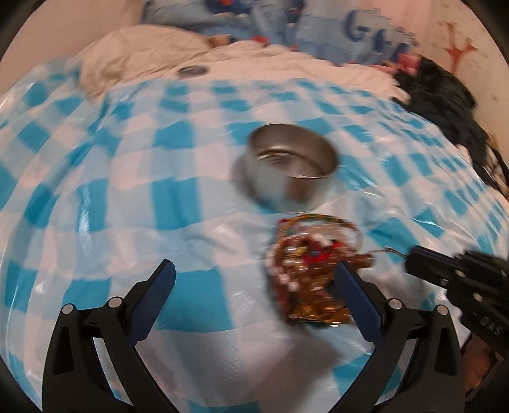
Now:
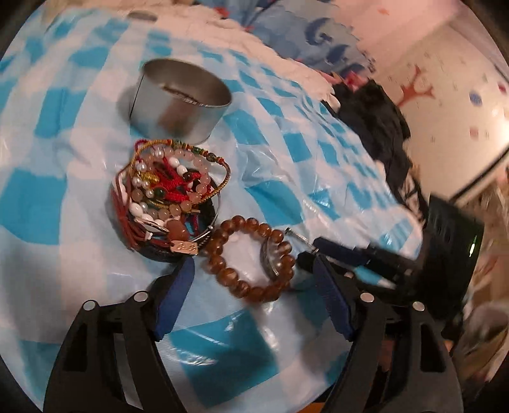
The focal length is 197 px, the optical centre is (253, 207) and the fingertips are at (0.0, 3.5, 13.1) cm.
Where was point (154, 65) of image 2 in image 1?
[253, 137]
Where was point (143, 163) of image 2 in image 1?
[291, 246]
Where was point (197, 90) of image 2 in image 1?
[301, 146]
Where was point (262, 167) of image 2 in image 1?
[377, 209]
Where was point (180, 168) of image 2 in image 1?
[322, 242]
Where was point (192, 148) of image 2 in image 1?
[325, 217]
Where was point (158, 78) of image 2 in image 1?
[260, 146]
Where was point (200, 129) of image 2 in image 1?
[319, 192]
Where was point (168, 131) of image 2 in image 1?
[294, 201]
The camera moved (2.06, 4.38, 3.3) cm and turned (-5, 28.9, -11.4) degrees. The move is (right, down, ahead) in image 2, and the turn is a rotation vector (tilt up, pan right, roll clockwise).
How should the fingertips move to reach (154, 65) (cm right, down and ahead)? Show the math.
Match in image 1: (253, 137)
Lens distortion: too large to triangulate
Estimated depth ≈ 14.3 cm
Right of the camera ≈ -10.2 cm
Down from the camera ≈ -14.5 cm
Offset = (right, down, depth) - fingertips = (-10.2, -14.5, 14.3) - (0.0, 3.5, 13.1) = (-10.2, -18.0, 1.2) cm
If I closed now, would that point be between the fingertips? no
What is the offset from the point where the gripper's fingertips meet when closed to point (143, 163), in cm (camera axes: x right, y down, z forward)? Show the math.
Match in image 1: (291, 246)
Lens distortion: too large to triangulate
Estimated depth ≈ 11.7 cm
Right of the camera ≈ -7.5 cm
Down from the camera ≈ -3.0 cm
Offset = (right, down, depth) - fingertips = (-7.5, -3.0, 11.7) - (0.0, 3.5, 13.1) = (-7.5, -6.5, -1.4) cm
If I closed now, would that point be between the fingertips? no
